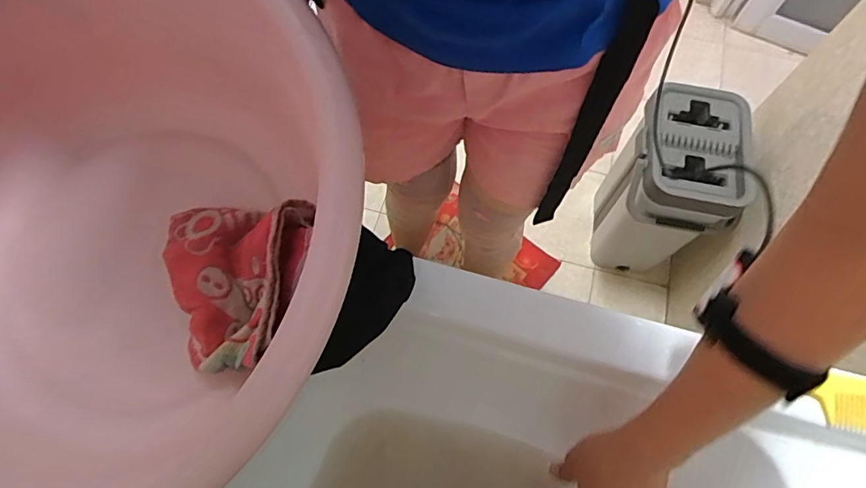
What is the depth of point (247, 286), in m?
0.33
